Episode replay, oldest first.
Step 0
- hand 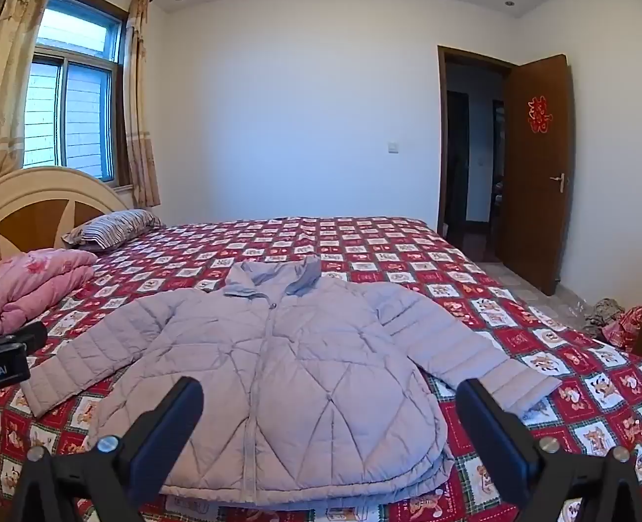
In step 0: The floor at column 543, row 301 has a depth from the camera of 1.89 m.
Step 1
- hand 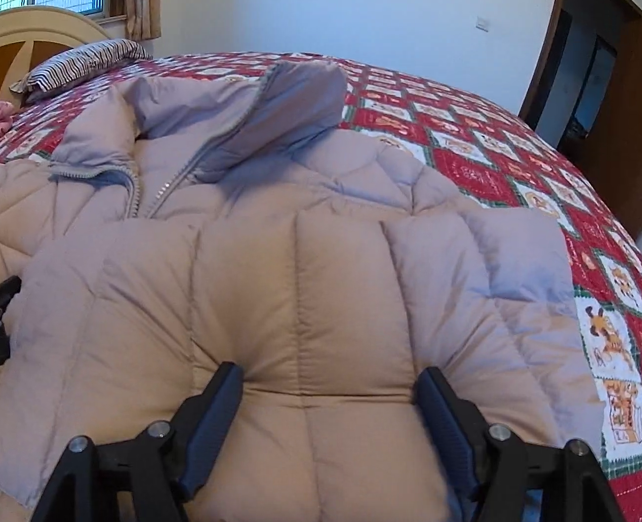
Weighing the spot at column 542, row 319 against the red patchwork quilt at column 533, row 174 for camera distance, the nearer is the spot at column 542, row 319.
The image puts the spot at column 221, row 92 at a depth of 0.25 m.
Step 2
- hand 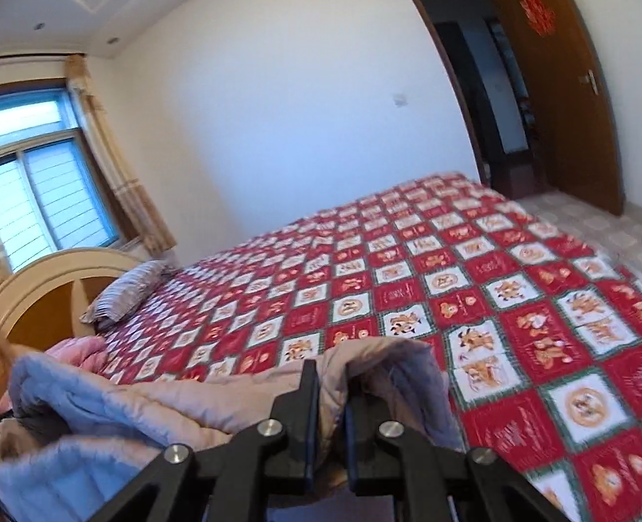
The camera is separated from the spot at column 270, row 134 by 2.12 m.
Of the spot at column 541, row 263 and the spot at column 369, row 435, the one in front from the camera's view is the spot at column 369, row 435.
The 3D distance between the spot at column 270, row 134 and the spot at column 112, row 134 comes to 1.23 m.
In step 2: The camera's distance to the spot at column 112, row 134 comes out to 1.71 m.
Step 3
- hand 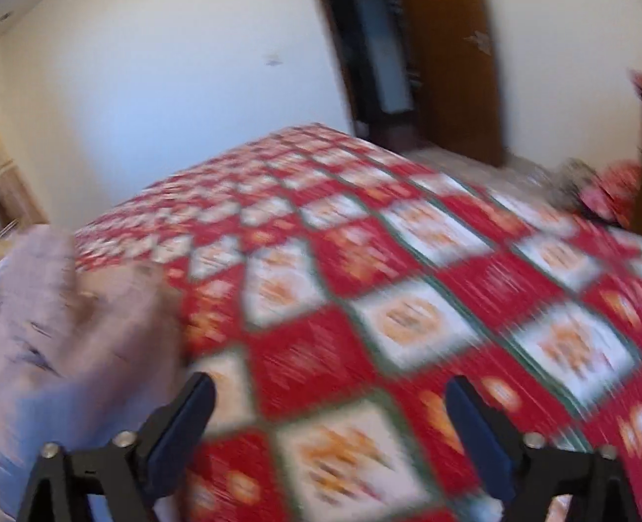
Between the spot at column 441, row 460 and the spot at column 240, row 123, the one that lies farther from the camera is the spot at column 240, row 123.
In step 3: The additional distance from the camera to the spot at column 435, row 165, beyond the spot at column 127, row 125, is 0.51 m.
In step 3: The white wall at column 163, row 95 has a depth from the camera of 1.71 m.
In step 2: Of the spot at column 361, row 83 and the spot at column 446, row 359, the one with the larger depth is the spot at column 361, row 83.
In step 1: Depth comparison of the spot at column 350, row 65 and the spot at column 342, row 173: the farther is the spot at column 350, row 65.
